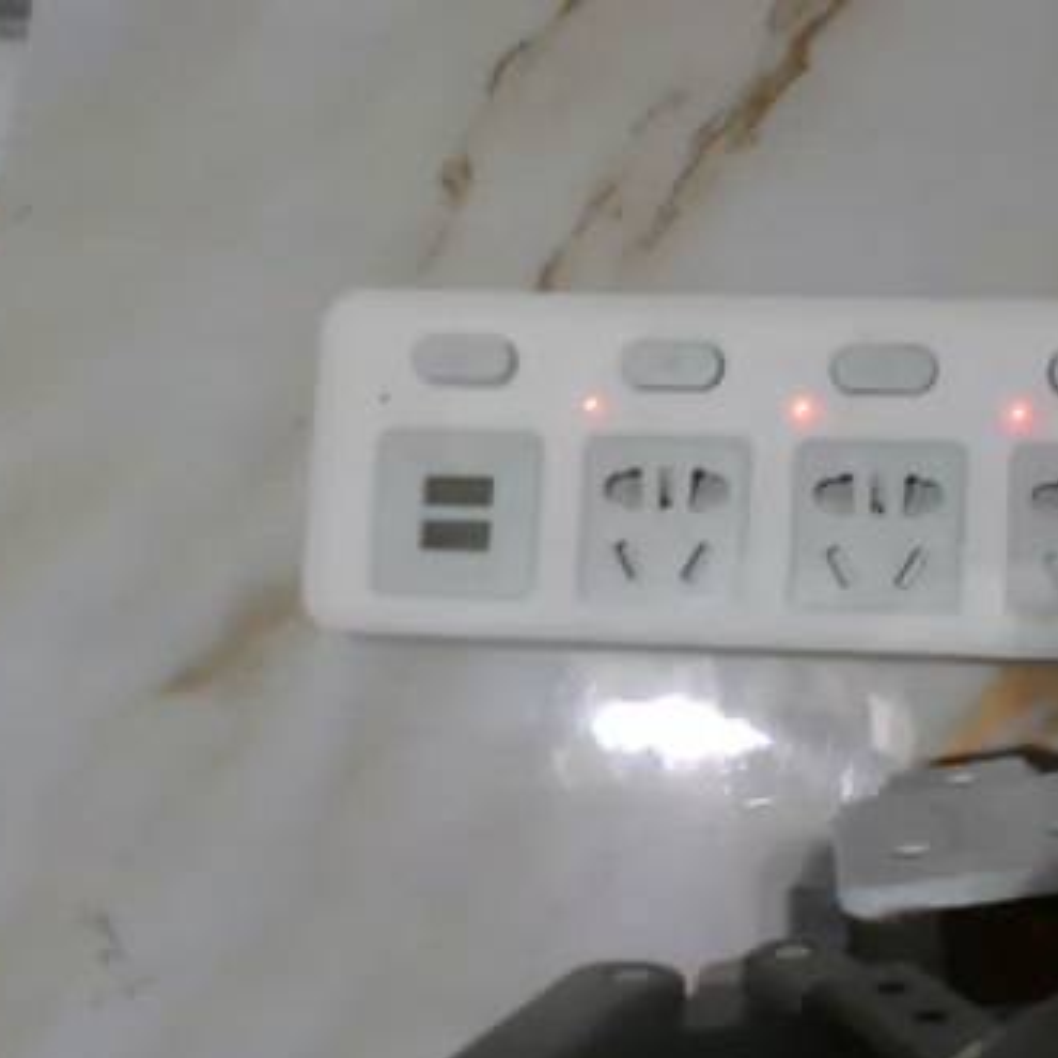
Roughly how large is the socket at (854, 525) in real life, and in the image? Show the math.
Real size ≈ 3.2 cm
Opposite edges: (796, 525), (963, 525)
Apparent size = 963 - 796 = 167 px
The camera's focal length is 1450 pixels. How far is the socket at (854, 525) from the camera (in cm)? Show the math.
Distance = focal length · real size / apparent size = 1450 · 3.2 / 167 = 27.8 cm
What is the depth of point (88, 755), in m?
0.33
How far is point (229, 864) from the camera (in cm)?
32.0
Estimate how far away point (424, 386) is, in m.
0.29
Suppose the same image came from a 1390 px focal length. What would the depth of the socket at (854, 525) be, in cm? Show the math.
Distance = focal length · real size / apparent size = 1390 · 3.2 / 167 = 26.6 cm
